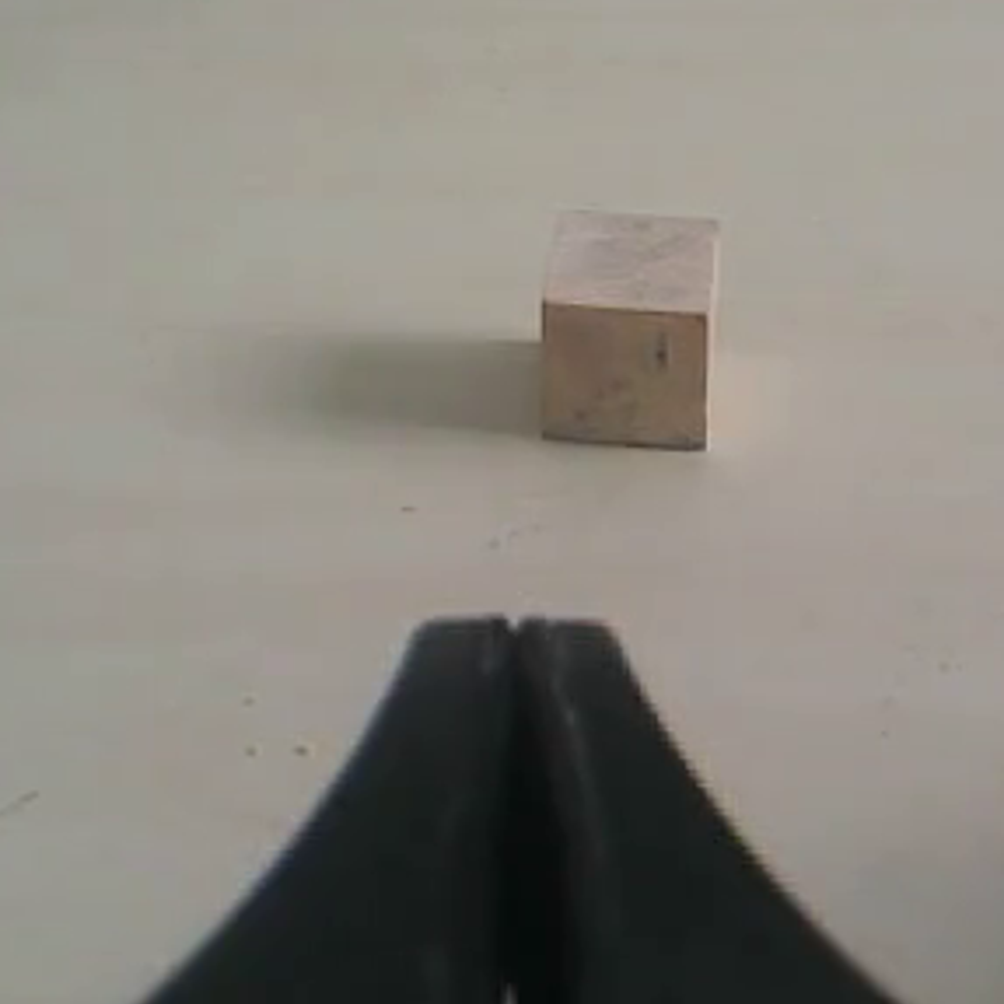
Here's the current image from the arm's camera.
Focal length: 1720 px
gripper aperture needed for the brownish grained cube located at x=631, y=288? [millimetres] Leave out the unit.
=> 37
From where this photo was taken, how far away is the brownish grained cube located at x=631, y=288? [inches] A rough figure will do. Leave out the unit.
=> 15
